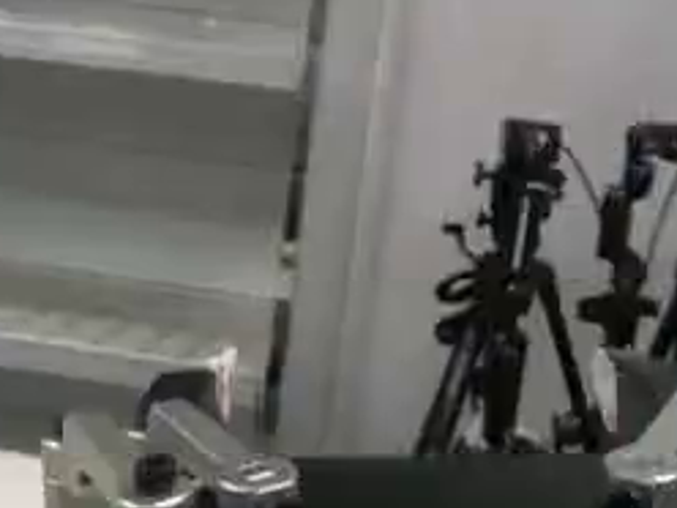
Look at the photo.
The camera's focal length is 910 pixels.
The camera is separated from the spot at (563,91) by 1.50 meters.
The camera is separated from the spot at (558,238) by 1.51 meters.
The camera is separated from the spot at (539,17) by 1.49 meters.
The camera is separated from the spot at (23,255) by 1.46 meters.
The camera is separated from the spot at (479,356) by 1.04 meters.
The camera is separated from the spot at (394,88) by 1.52 meters.
